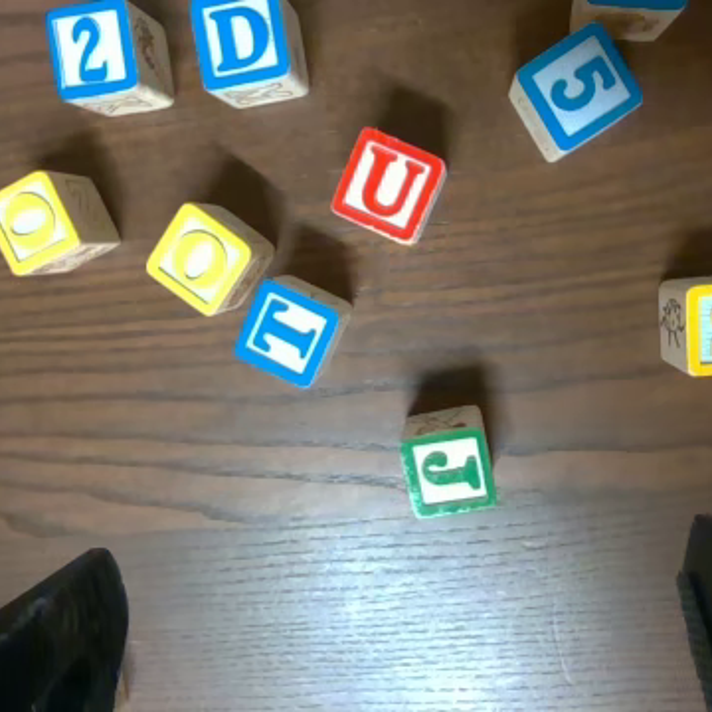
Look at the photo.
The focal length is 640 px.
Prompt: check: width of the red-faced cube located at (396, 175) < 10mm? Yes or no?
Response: No

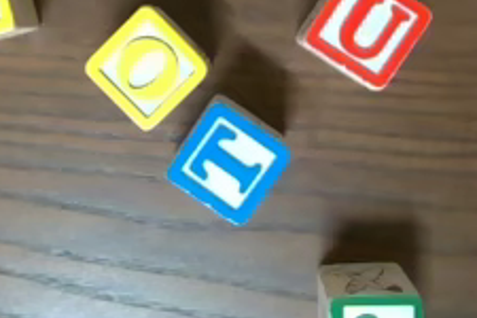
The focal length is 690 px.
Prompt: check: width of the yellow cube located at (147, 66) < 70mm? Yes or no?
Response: Yes

